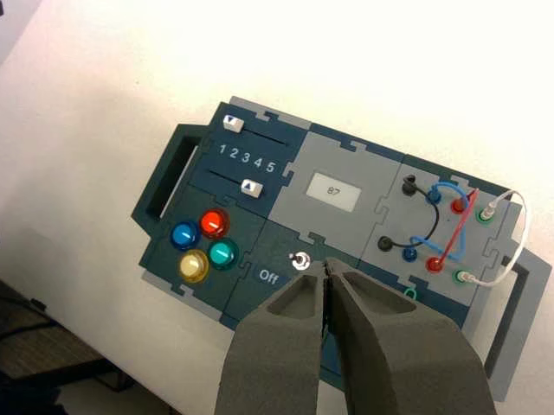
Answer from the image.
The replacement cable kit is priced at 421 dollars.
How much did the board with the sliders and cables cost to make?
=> The photo can't show what the board cost to make.
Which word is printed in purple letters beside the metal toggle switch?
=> The word beside the toggle switch is "Off", but it's printed in white or pale letters, not purple.
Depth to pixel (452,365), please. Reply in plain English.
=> Roughly 2.7 inches.
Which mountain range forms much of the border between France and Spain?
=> The Pyrenees
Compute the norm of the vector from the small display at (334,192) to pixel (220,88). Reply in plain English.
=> Roughly 10.7 inches in a straight line.
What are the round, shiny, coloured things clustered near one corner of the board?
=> Coloured push buttons
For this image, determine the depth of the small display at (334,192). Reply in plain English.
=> The small display at (334,192) sits about 14.1 inches away.
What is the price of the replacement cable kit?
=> The replacement cable kit costs 421 dollars.
